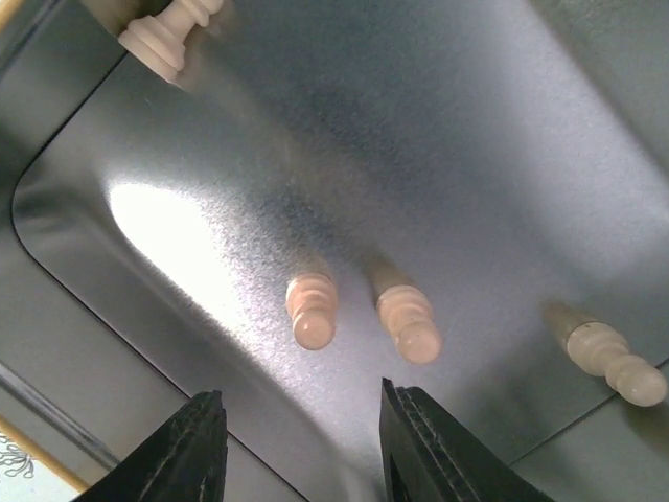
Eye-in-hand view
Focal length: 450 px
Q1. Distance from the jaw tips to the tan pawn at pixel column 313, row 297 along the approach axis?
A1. Looks like 4.1 cm.

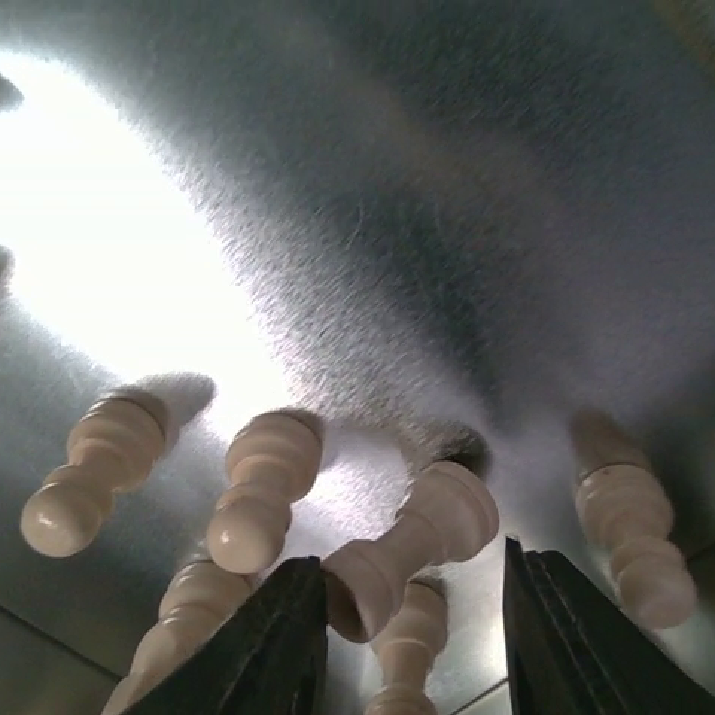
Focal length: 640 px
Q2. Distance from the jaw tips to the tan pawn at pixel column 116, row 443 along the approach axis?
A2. Looks like 1.7 cm.

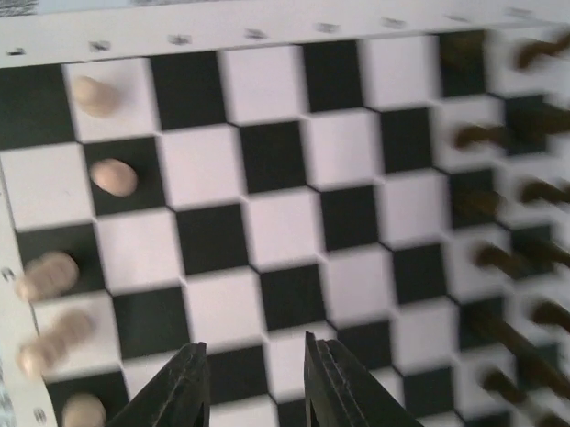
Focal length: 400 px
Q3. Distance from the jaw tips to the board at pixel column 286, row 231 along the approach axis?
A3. Looks like 11.4 cm.

